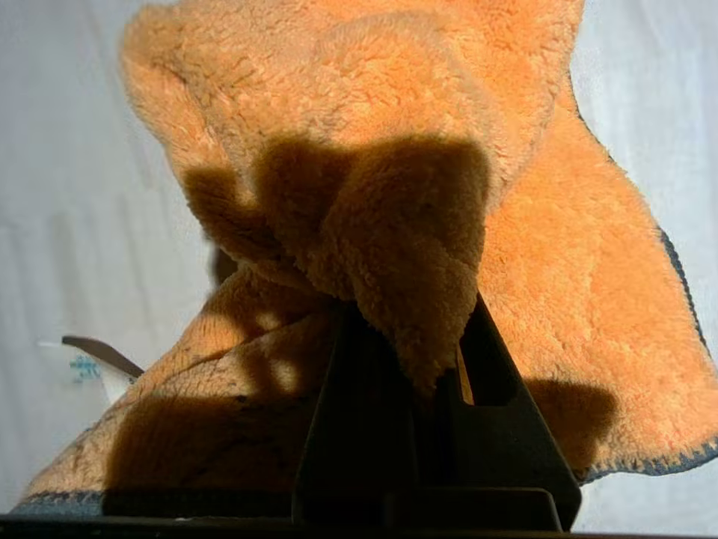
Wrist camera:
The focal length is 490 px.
Operator: Could you estimate how far pixel <25, 412> is from the camera in cm?
Robot: 14.2
Operator: Say the depth of pixel <104, 287>. Measure in cm.
Robot: 14.0
Operator: Give me the direct distance from pixel <51, 93> to pixel <618, 391>. Measure in cm.
Robot: 17.2
Operator: More than 18 cm between the camera and pixel <51, 93>?
Robot: No.
